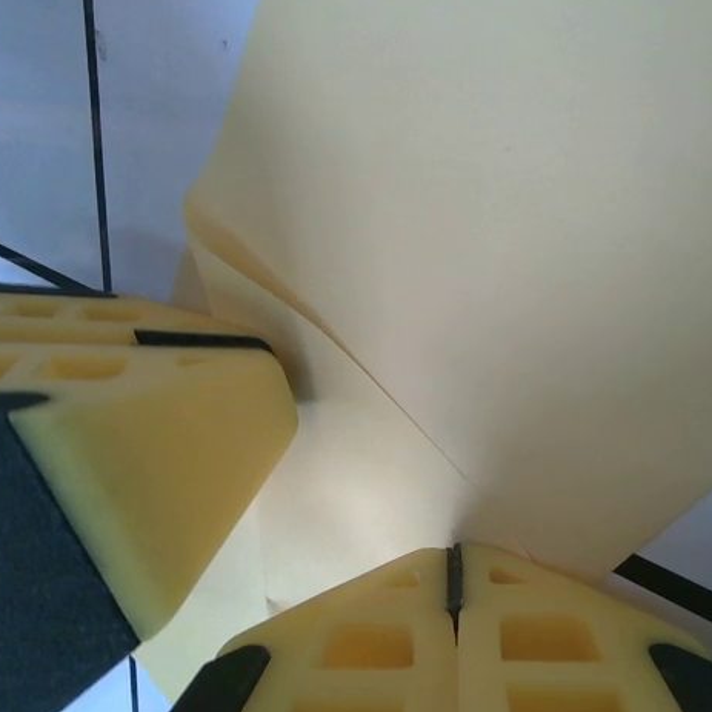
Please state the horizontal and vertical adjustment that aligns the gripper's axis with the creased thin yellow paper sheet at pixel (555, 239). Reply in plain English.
Aligning the claw with the creased thin yellow paper sheet at pixel (555, 239) in the tool frame takes 0.5 in to the right and 2.1 in up.
